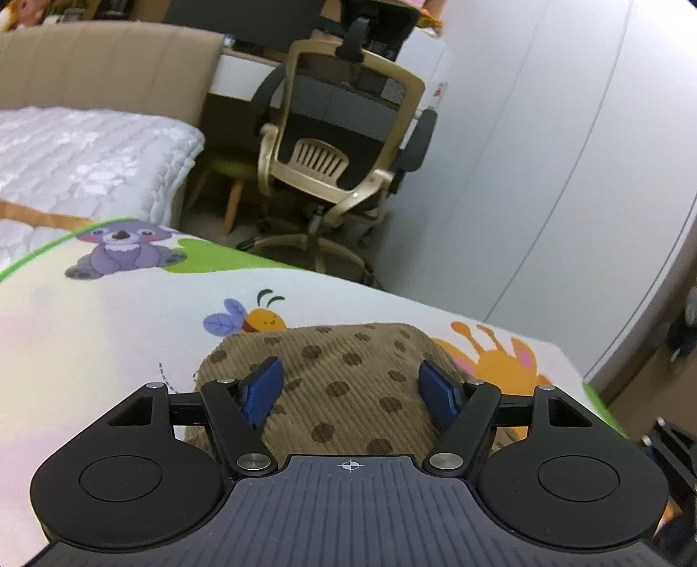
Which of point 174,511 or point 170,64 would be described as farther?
point 170,64

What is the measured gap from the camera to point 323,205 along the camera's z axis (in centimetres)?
109.0

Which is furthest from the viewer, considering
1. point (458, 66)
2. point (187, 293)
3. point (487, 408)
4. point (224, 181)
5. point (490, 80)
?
point (224, 181)

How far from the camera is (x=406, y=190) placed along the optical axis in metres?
1.471

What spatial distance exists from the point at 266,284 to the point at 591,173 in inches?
35.83

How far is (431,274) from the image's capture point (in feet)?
4.214

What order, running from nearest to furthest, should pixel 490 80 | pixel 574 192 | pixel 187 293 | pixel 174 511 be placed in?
1. pixel 174 511
2. pixel 187 293
3. pixel 574 192
4. pixel 490 80

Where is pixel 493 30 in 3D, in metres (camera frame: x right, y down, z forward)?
(0.611, -1.112, 0.958)

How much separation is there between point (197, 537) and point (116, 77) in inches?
49.20

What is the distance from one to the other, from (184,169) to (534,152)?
997 millimetres

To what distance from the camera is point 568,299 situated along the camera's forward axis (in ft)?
2.474

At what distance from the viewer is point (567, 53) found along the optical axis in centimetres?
68.1

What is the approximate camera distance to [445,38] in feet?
4.027

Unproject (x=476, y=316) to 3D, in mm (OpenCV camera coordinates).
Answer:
(431, 88, 1056)

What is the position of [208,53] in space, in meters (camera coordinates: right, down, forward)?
(-0.475, -0.795, 0.803)

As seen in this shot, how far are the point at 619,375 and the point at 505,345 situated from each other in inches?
38.32

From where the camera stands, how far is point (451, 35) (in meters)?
1.190

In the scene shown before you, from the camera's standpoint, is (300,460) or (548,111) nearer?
(300,460)

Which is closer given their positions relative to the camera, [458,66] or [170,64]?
[170,64]

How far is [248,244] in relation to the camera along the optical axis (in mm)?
1260

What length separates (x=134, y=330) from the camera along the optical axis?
0.186 meters

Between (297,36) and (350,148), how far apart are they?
0.705m

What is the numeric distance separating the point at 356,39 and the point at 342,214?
0.569 metres
